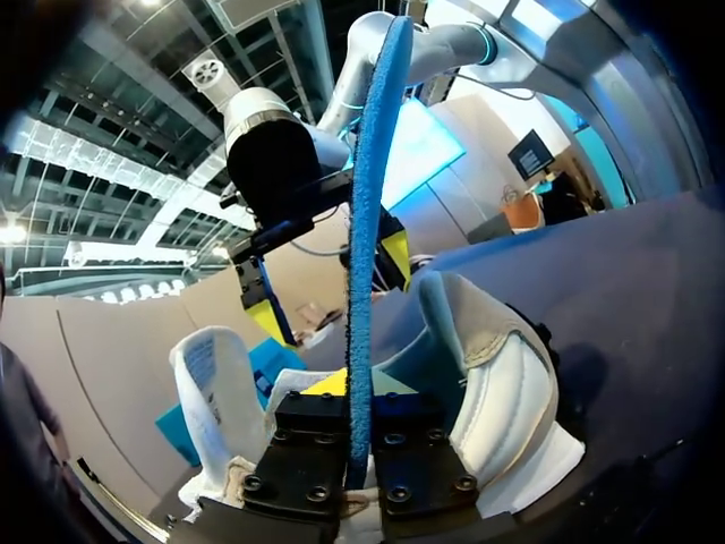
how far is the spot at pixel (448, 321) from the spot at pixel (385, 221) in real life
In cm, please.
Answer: About 9.2 cm, straight-line.
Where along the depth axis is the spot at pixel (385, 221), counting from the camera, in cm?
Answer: It's roughly 16.8 cm from the lens.
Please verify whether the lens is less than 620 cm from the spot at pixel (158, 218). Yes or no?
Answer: Yes.
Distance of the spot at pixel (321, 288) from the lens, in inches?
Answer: Around 95.1 in.
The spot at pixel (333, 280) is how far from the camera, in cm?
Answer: It's roughly 237.9 cm from the lens.
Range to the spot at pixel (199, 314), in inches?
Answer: Roughly 81.3 in from the viewpoint.
